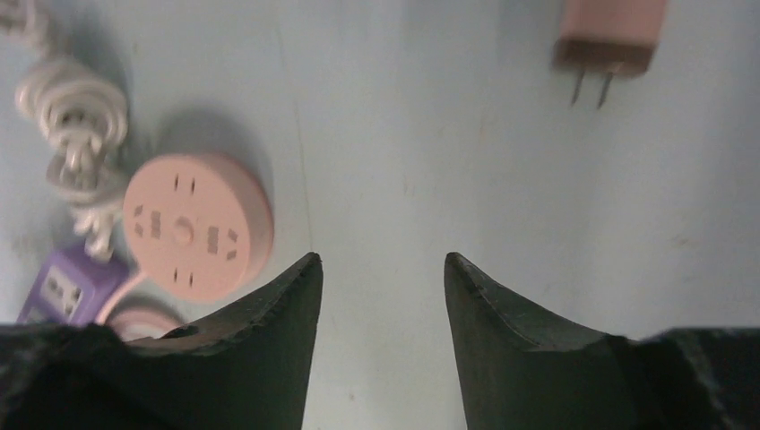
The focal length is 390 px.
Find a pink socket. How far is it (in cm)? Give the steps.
Pixel: (199, 230)
Edges: (125, 229), (272, 225)
Apparent span = √((272 − 125)² + (229 − 225)²) = 147 px
True span ≈ 10.3 cm
Distance = focal length × true span ÷ apparent span = 390 × 10.3 ÷ 147 = 27.3 cm
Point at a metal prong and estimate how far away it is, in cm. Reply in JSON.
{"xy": [610, 75], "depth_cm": 19.4}
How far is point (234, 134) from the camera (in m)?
0.260
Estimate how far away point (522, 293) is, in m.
0.235
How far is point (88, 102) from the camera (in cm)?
25.1
